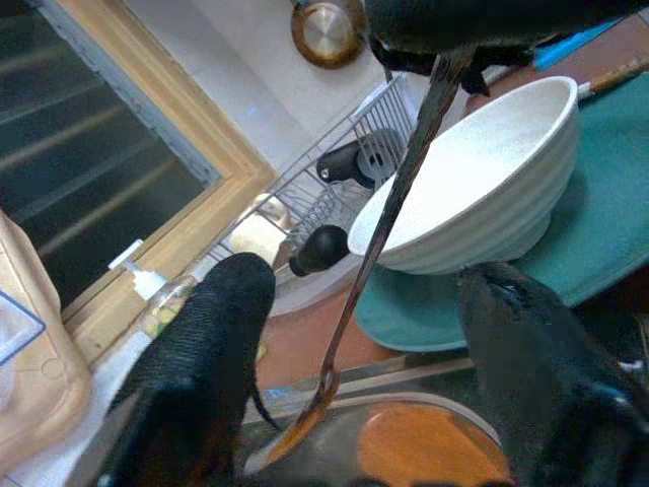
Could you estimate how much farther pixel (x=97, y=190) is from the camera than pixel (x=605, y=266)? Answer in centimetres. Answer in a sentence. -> Pixel (x=97, y=190) is more remote from the camera than pixel (x=605, y=266) by 46.6 centimeters.
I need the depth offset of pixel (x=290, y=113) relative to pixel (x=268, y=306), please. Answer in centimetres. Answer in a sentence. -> The depth of pixel (x=290, y=113) exceeds that of pixel (x=268, y=306) by 79.5 centimeters.
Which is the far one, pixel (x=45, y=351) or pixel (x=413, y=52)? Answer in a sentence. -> Of pixel (x=45, y=351) and pixel (x=413, y=52), the one with the larger depth is pixel (x=45, y=351).
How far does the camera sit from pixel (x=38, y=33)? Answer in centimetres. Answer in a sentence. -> Looking through the camera, pixel (x=38, y=33) is about 67.8 centimeters away.
